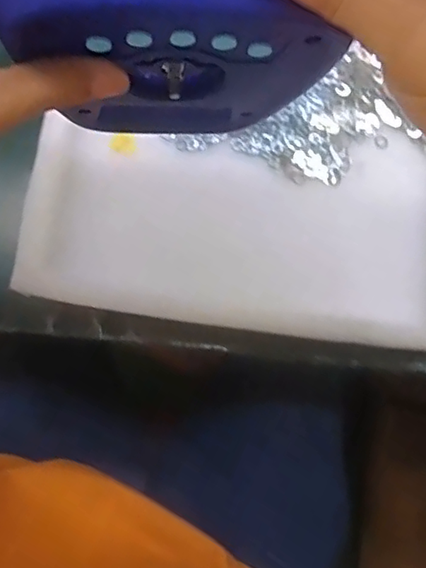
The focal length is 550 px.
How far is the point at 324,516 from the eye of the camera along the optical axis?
0.575m

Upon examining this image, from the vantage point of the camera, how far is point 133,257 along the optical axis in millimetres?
487

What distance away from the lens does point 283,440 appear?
60.7 centimetres

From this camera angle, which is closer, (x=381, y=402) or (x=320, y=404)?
(x=320, y=404)

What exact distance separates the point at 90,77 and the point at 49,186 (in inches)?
8.68

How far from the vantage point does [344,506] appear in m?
0.576

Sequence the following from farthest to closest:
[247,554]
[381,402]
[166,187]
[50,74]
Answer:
[381,402] → [247,554] → [166,187] → [50,74]

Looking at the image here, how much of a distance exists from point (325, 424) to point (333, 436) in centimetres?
1.4

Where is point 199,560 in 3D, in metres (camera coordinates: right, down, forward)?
(-0.011, 0.219, 0.473)

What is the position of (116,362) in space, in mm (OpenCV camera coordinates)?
(-111, 88, 644)

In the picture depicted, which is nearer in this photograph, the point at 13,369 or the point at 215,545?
the point at 215,545

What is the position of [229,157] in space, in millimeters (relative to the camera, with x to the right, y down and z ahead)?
(15, -112, 479)

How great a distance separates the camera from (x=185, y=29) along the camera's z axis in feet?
0.725

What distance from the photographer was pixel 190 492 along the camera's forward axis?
61.5 centimetres

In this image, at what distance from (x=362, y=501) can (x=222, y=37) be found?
102.1cm

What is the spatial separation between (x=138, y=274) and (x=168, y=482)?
0.834 ft

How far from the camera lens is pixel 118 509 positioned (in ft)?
1.636

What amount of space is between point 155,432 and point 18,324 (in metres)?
0.235

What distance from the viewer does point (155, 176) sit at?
1.558 feet

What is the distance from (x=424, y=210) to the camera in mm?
468

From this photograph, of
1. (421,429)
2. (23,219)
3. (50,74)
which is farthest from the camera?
(421,429)

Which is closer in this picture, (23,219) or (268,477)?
(23,219)

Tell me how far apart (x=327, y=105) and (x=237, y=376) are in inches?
12.24
